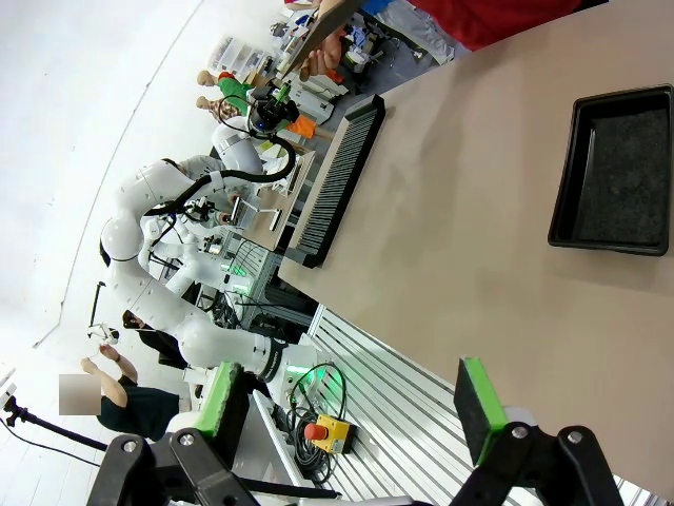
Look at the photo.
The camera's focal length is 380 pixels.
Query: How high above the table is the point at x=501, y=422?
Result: 26.5 centimetres
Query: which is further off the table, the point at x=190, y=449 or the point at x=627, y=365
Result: The point at x=190, y=449
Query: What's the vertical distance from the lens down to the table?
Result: 35.7 centimetres
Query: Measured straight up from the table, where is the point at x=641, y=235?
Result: 1.7 centimetres
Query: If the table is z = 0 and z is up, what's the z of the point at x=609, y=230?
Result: 1.7 centimetres
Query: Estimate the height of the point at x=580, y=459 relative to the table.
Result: 25.8 centimetres
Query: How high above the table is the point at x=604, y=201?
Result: 1.6 centimetres
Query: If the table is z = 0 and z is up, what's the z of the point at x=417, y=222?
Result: 0.0 centimetres
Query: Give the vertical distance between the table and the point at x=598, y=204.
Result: 1.5 centimetres
